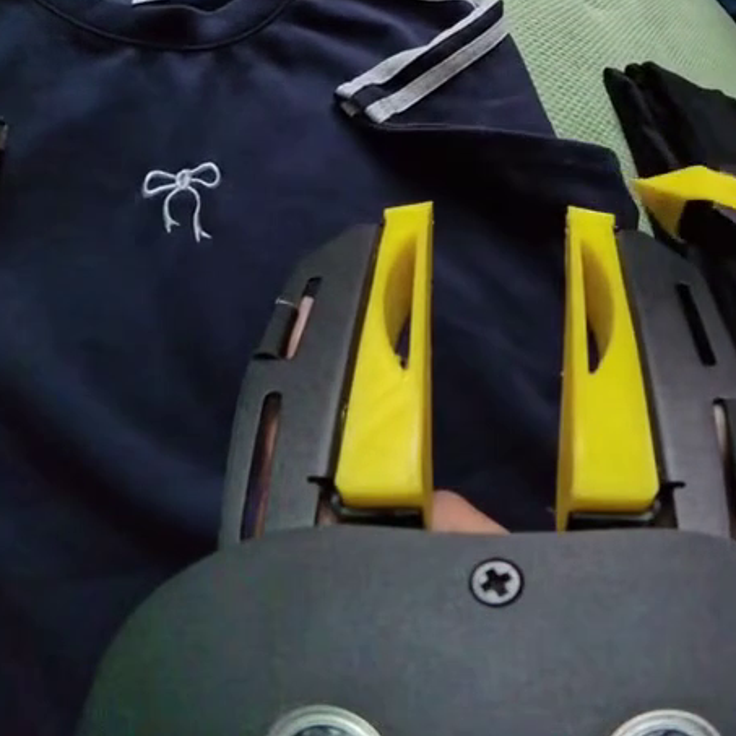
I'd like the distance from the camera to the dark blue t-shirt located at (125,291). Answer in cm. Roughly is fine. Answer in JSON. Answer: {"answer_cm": 20}
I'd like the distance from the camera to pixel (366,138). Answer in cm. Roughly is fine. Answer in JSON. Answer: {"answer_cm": 23}
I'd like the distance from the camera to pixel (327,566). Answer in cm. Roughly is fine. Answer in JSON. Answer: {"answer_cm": 6}
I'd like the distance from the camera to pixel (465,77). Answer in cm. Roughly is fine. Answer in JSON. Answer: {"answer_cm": 24}
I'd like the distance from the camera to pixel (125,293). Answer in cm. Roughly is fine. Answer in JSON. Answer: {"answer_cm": 20}
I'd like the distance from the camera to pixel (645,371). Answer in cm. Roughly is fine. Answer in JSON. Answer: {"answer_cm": 7}
